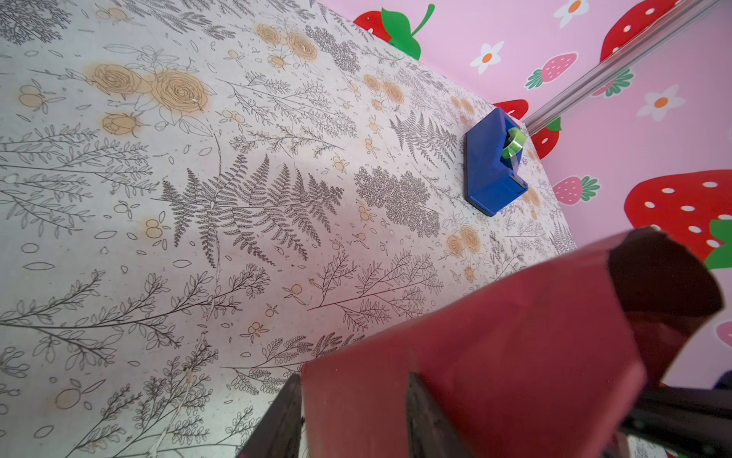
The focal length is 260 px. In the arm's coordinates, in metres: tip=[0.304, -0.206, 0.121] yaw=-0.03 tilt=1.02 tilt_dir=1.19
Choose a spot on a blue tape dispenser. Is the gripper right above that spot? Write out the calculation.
Blue tape dispenser: pixel (496, 139)
Where the gripper would land: (273, 385)
Error right in the image ~ 0.278 m
Error up in the image ~ 0.307 m
Image right, in the arm's axes = (cos(yaw), sin(yaw)) = (cos(-0.03), sin(-0.03)) = (1.000, -0.030)
Image up, in the arm's axes = (-sin(yaw), cos(yaw)) = (0.030, 1.000)
Move = error right * image right + error up * image up = 0.278 * (1.000, -0.030) + 0.307 * (0.030, 1.000) = (0.287, 0.299) m
Goal = tip + move = (0.304, -0.206) + (0.287, 0.299) = (0.591, 0.093) m
Length of the move = sqrt(0.287**2 + 0.299**2) = 0.414 m
Lined up (within 0.02 m)? 0.414 >= 0.02, so no
